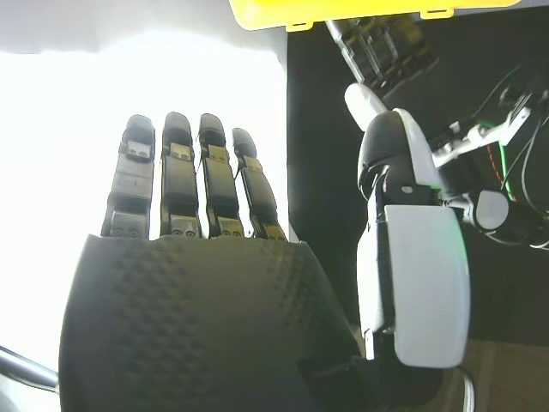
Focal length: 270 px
Check whether the distance from the camera to the spot at (279, 83) is below 1000 millimeters. Answer yes or no.
yes
What is the distance between the spot at (279, 83) and the spot at (99, 90), measured point to point?
Close to 309 millimeters.
Looking at this photo, what's the depth of the spot at (286, 45)?
Maybe 529 millimeters.
